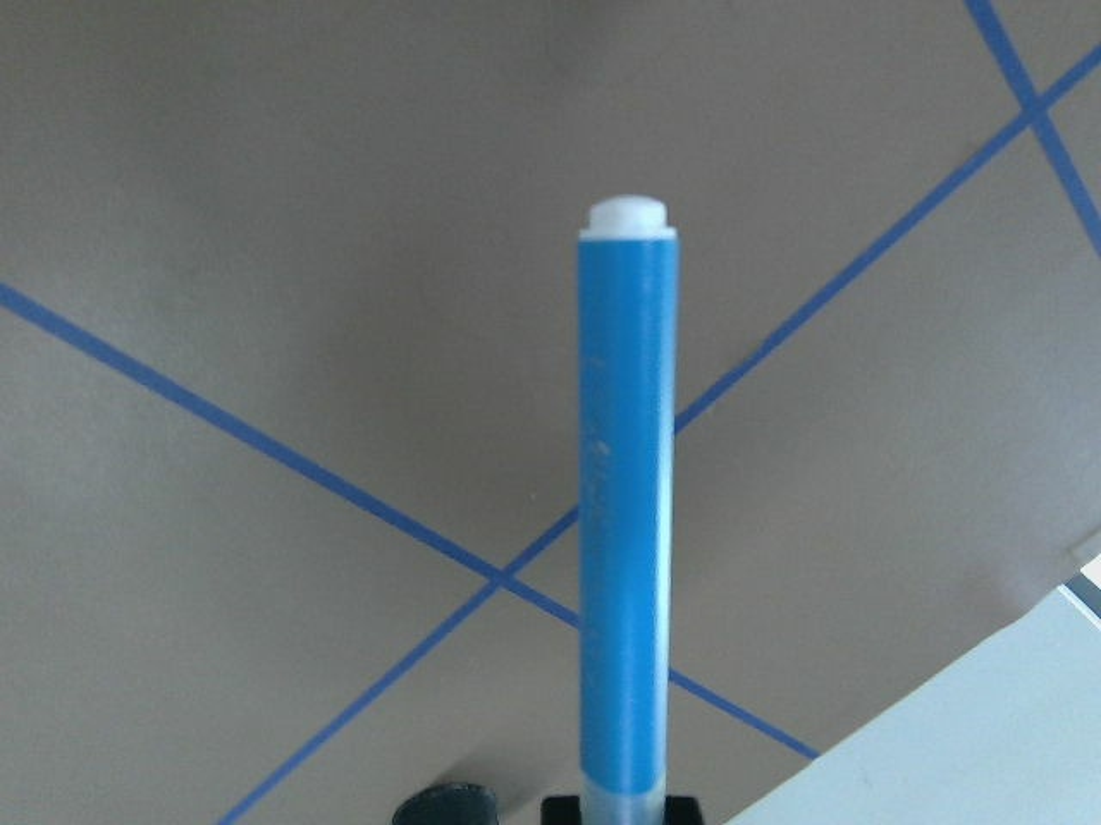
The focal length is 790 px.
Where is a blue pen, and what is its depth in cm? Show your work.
Pixel: (628, 241)
Edge pixels: (580, 510), (670, 510)
Size in pixels = 670 - 580 = 90 px
Actual size ≈ 1.4 cm
Distance = focal length * actual size / size in pixels = 790 * 1.4 / 90 = 12.3 cm
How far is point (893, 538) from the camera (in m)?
0.574
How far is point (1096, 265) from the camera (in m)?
0.481
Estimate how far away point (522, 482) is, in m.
0.466
